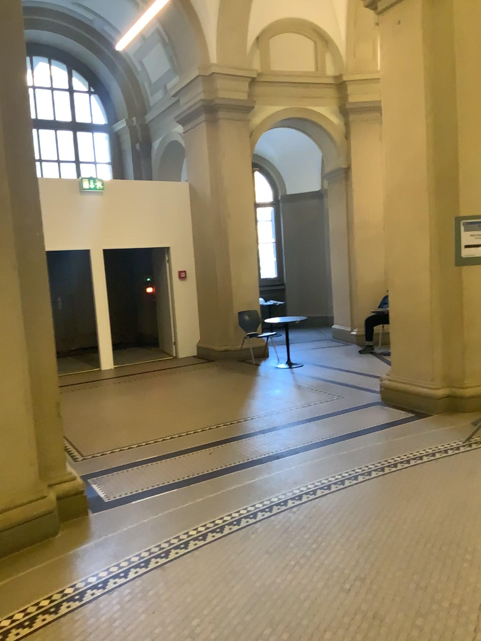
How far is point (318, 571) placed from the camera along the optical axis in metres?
2.64

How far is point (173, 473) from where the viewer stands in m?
4.03

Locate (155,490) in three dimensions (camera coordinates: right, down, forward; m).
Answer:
(-0.59, 1.23, 3.70)

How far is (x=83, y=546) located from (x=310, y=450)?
198 centimetres

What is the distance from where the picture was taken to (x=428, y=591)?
244 centimetres

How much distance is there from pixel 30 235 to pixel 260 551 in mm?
2296

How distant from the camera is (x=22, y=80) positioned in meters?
3.34

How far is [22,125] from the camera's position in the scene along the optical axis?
10.9 feet

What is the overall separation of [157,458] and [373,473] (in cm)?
172

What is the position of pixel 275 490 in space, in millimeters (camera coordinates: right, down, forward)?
(245, 1205, 3615)

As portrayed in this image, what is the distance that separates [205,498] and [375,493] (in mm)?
1126

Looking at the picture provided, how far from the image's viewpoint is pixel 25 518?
122 inches

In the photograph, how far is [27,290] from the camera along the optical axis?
3.19m

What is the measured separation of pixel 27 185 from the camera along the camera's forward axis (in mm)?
3299

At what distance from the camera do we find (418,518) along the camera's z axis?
10.2 ft

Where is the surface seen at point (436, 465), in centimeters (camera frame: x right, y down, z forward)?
(143, 111, 387)

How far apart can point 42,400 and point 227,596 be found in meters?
1.63
